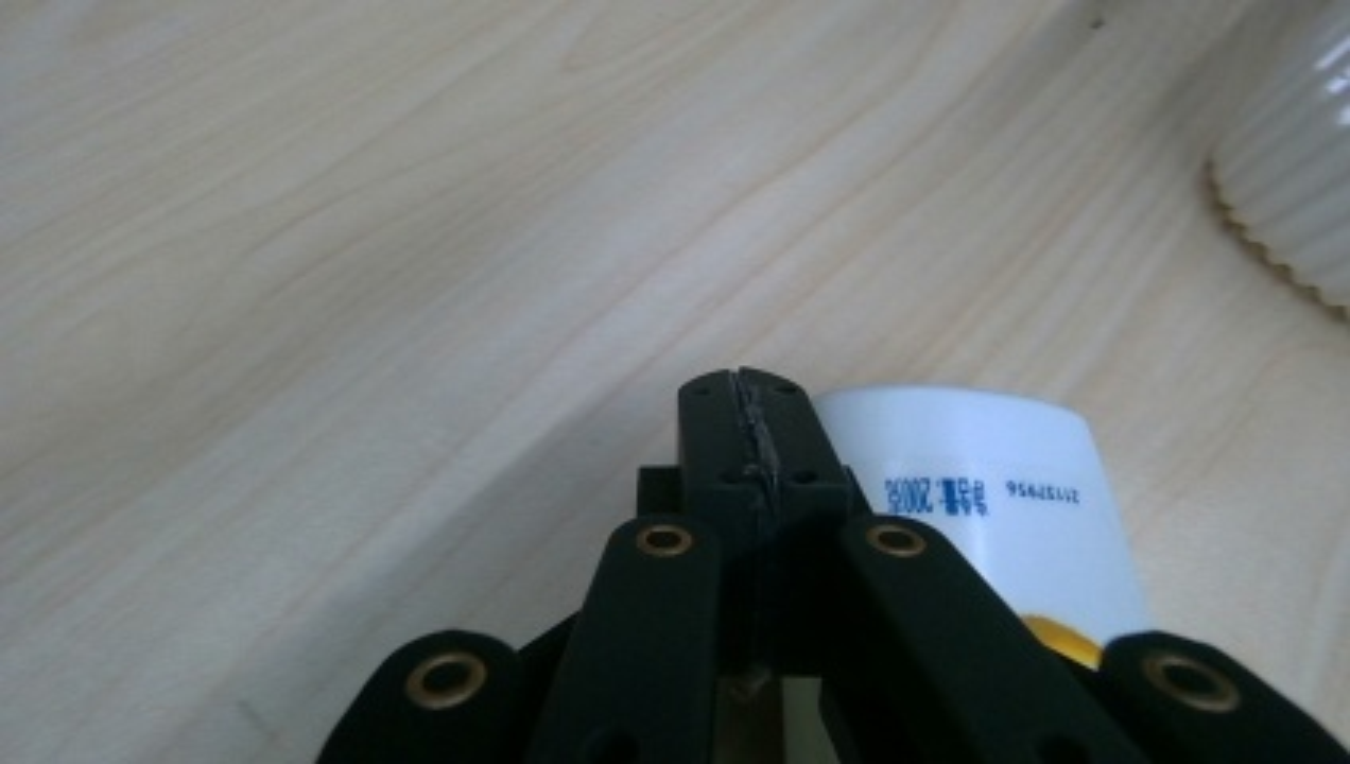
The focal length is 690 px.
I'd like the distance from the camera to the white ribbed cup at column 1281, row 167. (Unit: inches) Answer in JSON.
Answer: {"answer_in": 6.1}
